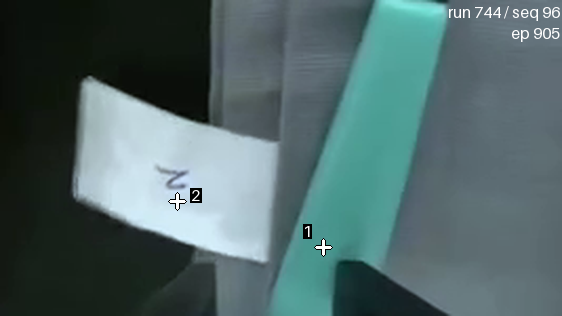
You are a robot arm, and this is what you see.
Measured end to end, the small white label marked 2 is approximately 3.6 centimeters.
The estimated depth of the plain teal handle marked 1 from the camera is 11.5 centimeters.
